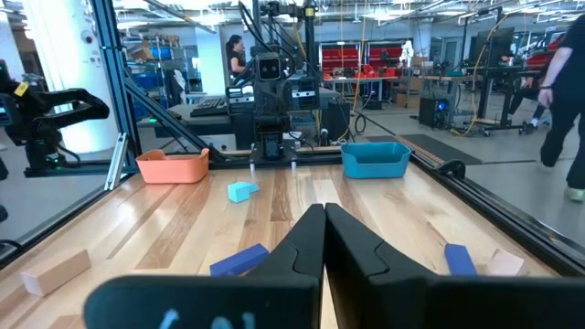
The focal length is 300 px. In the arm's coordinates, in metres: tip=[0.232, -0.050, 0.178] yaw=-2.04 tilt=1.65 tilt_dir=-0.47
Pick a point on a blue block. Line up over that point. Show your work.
Blue block: at (462, 268)
Where the gripper would land: below the image
Error right in the image: about 0.188 m
Error up in the image: about 0.210 m
Image right, in the arm's axes = (cos(yaw), sin(yaw)) = (cos(-2.04), sin(-2.04)) = (-0.452, -0.892)
Image up, in the arm's axes = (-sin(yaw), cos(yaw)) = (0.892, -0.452)
Move = error right * image right + error up * image up = 0.188 * (-0.452, -0.892) + 0.210 * (0.892, -0.452) = (0.102, -0.263) m
New position = tip + move = (0.232, -0.050) + (0.102, -0.263) = (0.334, -0.313) m
Distance to move = sqrt(0.102^2 + (-0.263)^2) = 0.282 m
Lined up to begin with (within 0.02 m)? 0.282 >= 0.02, so no
